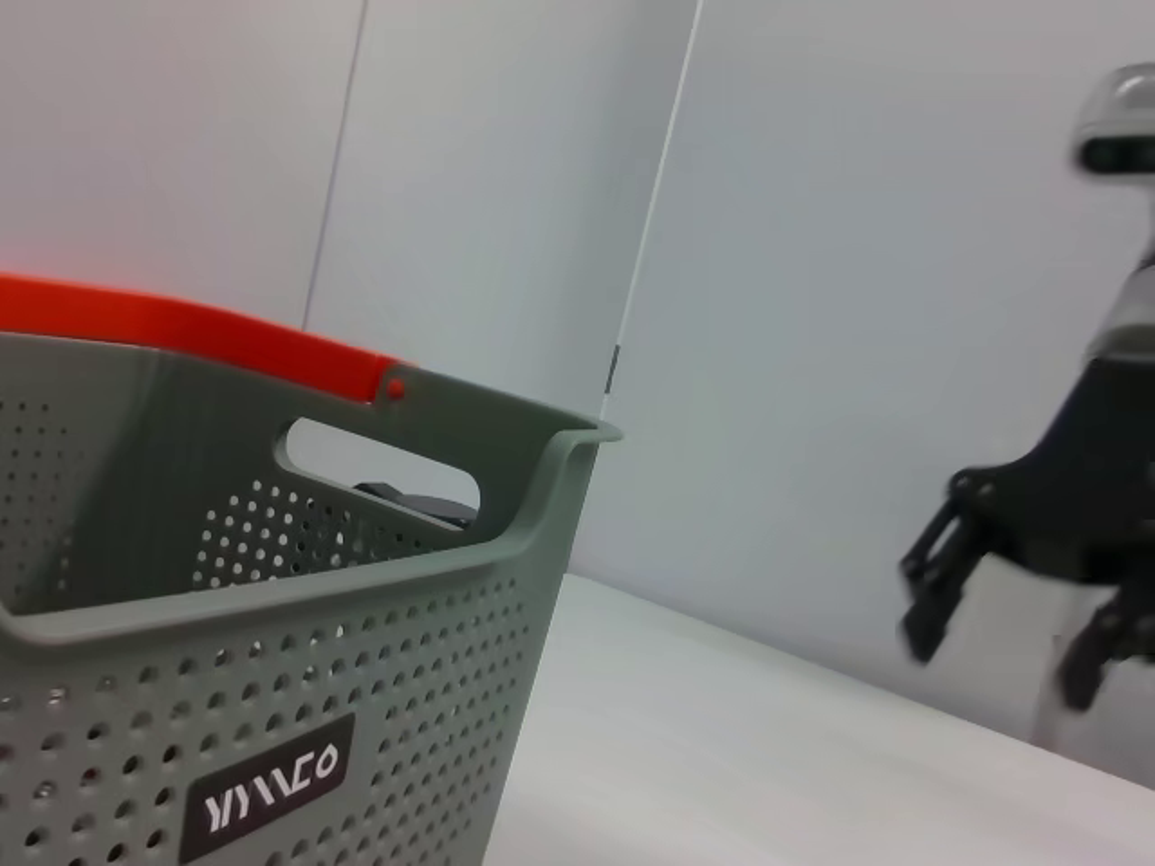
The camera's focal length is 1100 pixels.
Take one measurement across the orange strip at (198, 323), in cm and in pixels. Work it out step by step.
Physical size ≈ 2.4 cm
Endpoints: (192, 354), (202, 305)
Size in pixels = √((202 - 192)² + (354 - 305)²) = 50 px
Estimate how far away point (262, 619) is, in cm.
25.6
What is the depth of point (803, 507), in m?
0.906
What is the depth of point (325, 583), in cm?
26.7
